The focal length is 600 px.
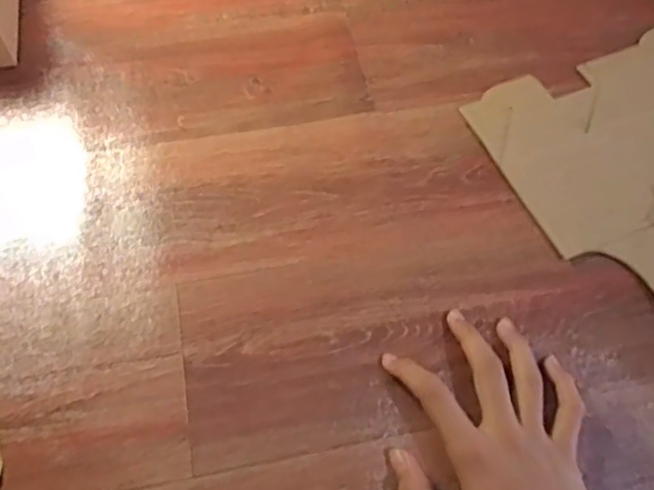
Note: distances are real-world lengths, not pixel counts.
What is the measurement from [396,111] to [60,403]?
35.0 cm

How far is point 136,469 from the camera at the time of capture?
406 millimetres

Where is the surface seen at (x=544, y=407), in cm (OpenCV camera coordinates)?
(14.0, 10.2, 41.9)

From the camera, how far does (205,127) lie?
512 mm

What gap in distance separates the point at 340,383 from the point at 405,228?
131mm

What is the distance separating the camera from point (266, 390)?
0.43 meters

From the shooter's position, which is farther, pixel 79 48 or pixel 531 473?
pixel 79 48

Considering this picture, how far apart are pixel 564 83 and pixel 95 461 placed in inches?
19.45

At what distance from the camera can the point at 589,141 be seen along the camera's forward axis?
1.728 ft

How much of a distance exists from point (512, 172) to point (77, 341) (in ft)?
1.20

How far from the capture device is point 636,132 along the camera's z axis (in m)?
0.53

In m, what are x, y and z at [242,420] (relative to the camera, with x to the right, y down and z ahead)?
(-0.058, 0.114, 0.420)

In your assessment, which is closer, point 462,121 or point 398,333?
point 398,333

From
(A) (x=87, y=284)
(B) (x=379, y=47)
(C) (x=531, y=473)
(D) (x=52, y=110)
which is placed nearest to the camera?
(C) (x=531, y=473)

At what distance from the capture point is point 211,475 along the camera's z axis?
40.7 cm

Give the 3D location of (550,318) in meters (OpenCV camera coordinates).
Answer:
(0.165, 0.051, 0.470)

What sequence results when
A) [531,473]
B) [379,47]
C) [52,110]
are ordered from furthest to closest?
[379,47], [52,110], [531,473]

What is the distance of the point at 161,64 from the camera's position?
0.53 metres

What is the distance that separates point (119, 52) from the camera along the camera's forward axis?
53.7cm

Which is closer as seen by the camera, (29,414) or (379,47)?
(29,414)

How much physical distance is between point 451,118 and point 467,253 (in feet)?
0.42

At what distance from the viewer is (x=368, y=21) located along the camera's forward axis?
57.4 cm

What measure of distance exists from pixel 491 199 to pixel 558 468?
0.660ft
